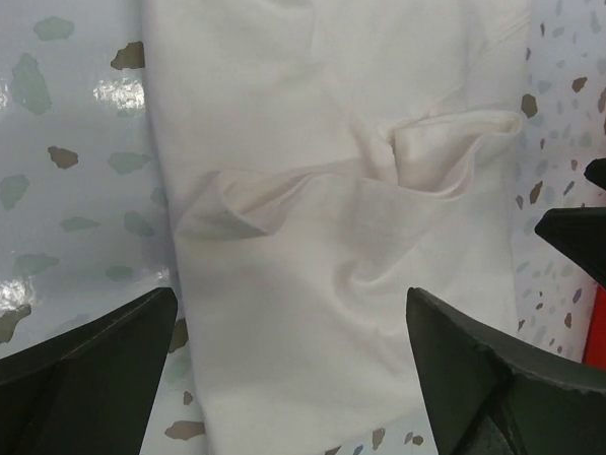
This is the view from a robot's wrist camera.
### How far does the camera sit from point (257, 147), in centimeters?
20 cm

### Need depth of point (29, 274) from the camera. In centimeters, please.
17 cm

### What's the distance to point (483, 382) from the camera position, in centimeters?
8 cm

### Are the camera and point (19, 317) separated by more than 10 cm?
Yep

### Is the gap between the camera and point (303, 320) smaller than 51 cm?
Yep

